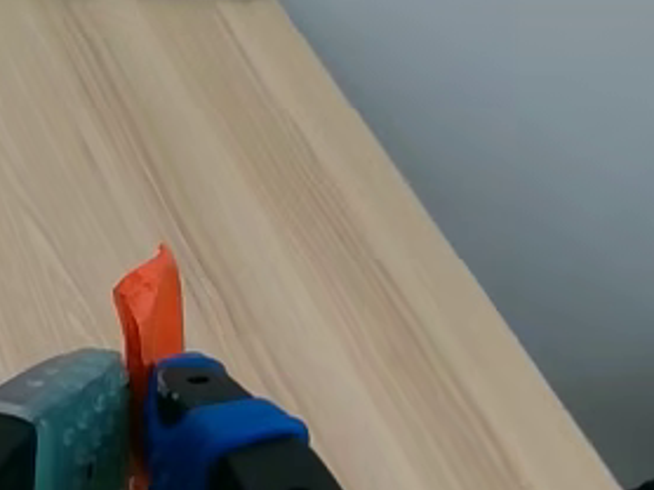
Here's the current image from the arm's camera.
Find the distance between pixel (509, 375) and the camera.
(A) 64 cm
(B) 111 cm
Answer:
(A) 64 cm
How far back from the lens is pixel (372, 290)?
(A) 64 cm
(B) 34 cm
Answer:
(A) 64 cm
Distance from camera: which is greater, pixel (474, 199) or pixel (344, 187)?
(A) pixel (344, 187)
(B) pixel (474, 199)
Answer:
(B) pixel (474, 199)
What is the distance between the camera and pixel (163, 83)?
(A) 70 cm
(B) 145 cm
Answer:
(A) 70 cm
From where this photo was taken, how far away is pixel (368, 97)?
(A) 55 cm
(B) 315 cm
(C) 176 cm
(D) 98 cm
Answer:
(D) 98 cm
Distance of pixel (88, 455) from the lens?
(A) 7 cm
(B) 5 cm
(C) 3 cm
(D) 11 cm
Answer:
(D) 11 cm
